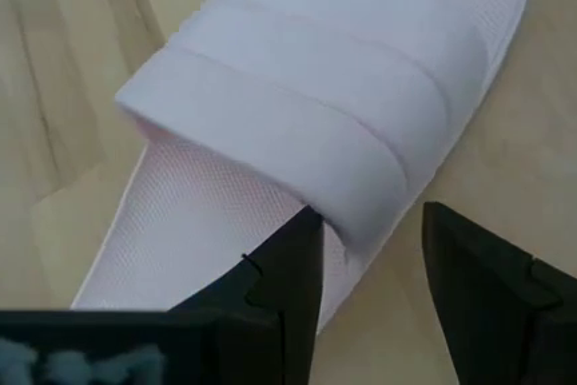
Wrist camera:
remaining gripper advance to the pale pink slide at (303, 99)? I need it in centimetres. About 3.0 centimetres.
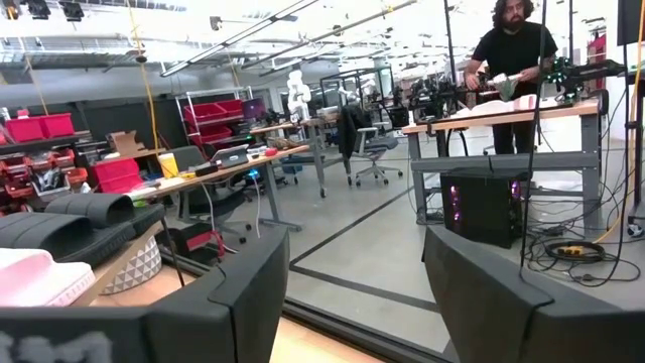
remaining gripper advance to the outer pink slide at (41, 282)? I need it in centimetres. About 11.4 centimetres.
